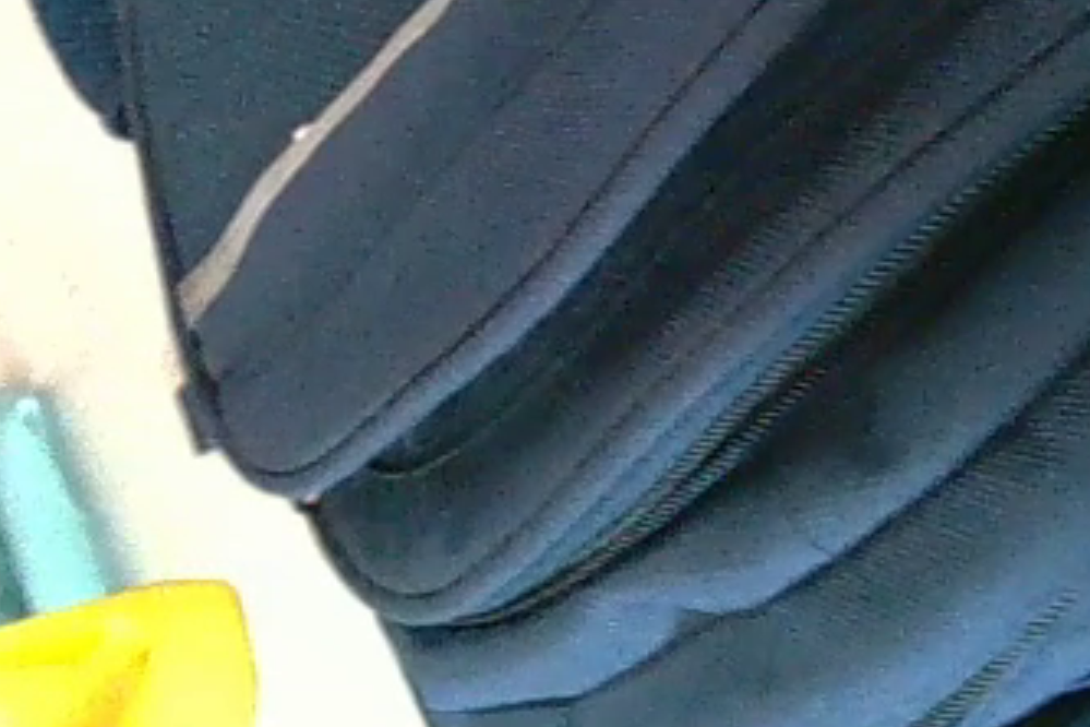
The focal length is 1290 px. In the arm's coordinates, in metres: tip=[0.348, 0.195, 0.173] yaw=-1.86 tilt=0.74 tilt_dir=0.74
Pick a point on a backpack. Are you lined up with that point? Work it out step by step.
Backpack: at (908, 31)
Spot straight below the gripper: (1062, 448)
Offset right in the image ≈ -0.016 m
Offset up in the image ≈ 0.046 m
Image right, in the arm's axes = (cos(yaw), sin(yaw)) = (cos(-1.86), sin(-1.86)) = (-0.285, -0.958)
Image up, in the arm's axes = (-sin(yaw), cos(yaw)) = (0.958, -0.285)
Move = offset right * image right + offset up * image up = -0.016 * (-0.285, -0.958) + 0.046 * (0.958, -0.285) = (0.049, 0.002) m
Goal = tip + move = (0.348, 0.195) + (0.049, 0.002) = (0.397, 0.197) m
Distance to move = sqrt(0.049^2 + 0.002^2) = 0.049 m
Lined up (within 0.02 m)? 0.049 >= 0.02, so no
